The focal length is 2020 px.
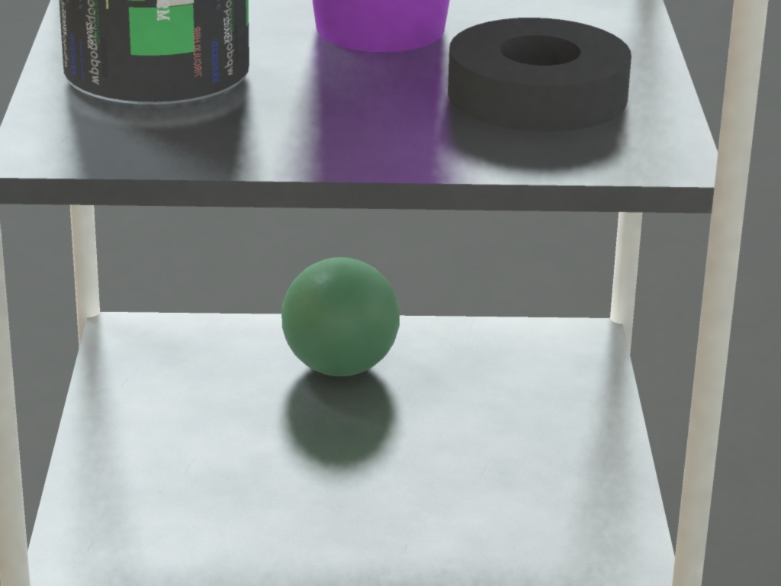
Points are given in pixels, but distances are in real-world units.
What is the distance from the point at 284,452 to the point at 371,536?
7.4 centimetres

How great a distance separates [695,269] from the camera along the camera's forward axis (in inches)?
58.92

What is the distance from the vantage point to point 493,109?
30.39 inches

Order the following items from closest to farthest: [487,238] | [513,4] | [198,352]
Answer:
[513,4] < [198,352] < [487,238]

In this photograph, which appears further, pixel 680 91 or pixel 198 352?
pixel 198 352

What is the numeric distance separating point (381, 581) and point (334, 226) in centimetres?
74.1

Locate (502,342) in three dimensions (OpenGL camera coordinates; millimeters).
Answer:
(56, -24, -1002)

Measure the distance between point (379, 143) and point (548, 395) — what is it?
240 millimetres

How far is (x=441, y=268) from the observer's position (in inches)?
58.67

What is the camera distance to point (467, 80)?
0.776 meters

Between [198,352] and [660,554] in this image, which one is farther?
[198,352]

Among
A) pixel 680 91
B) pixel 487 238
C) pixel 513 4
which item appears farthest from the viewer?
pixel 487 238

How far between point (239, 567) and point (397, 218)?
0.751 meters

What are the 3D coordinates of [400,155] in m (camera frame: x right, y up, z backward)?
(0.004, 0.051, -0.749)

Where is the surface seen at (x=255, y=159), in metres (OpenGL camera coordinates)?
(-0.050, 0.049, -0.743)

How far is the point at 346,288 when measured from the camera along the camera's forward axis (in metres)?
0.939

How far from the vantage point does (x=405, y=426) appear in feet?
3.056

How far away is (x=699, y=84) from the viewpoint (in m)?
1.810

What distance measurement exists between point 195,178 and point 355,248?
790 mm

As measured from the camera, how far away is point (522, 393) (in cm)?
95.9

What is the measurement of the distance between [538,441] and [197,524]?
166 mm

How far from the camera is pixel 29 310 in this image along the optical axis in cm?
142.3

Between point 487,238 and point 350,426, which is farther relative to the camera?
point 487,238
